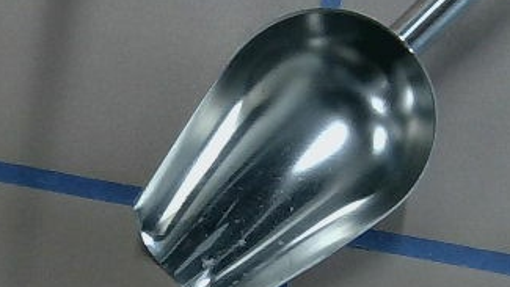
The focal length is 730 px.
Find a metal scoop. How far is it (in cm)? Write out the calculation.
Pixel: (306, 143)
Opposite edges: (288, 17), (434, 123)
Span in pixels = √((434 - 288)² + (123 - 17)²) = 180 px
True span ≈ 7.7 cm
Distance from the camera = focal length × true span / span in pixels = 730 × 7.7 / 180 = 31.2 cm
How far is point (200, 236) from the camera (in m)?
0.339
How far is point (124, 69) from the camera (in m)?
0.358
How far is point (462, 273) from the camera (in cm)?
34.7
